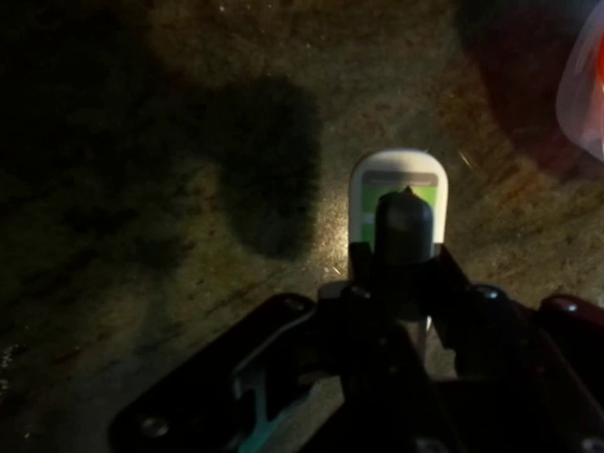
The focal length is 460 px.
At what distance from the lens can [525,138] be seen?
31.3cm

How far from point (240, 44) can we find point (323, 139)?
7.4 centimetres

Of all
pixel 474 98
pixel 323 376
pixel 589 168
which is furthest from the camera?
pixel 589 168

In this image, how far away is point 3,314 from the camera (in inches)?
11.09

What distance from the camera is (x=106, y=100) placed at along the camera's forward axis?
0.27 meters

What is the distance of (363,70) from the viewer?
11.23 inches

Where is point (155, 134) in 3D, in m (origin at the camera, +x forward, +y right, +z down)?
(0.274, -0.086, -0.054)

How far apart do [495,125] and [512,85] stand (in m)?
0.03

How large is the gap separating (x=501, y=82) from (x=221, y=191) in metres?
0.20

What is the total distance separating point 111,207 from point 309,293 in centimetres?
13.6

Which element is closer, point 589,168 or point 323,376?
point 323,376

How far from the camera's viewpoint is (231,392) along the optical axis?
0.300 ft

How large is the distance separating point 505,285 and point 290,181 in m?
0.18

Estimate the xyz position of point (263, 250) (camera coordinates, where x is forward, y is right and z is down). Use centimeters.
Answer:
(30.0, -2.5, 1.5)

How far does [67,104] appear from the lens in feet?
0.86

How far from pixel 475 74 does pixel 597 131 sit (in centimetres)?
8.0

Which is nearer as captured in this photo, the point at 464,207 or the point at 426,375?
the point at 426,375

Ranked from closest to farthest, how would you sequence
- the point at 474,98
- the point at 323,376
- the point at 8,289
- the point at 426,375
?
the point at 426,375 < the point at 323,376 < the point at 8,289 < the point at 474,98

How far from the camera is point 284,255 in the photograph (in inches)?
11.92

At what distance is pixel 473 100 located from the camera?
301 millimetres

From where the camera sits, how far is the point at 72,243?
0.28 m

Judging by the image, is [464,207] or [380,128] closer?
[380,128]

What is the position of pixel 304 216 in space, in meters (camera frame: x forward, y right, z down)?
(0.299, 0.002, -0.007)
